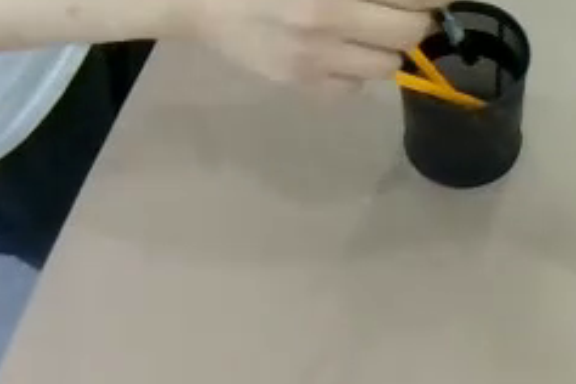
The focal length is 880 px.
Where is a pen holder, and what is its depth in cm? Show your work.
Location: (455, 144)
Endpoints: (455, 186), (472, 2)
Size in the image = √((472 − 455)² + (186 − 2)²) = 185 px
Actual size ≈ 12.2 cm
Distance = focal length × actual size ÷ size in the image = 880 × 12.2 ÷ 185 = 58.0 cm
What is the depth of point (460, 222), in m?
0.585
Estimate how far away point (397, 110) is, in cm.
62.8
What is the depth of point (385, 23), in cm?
44.4
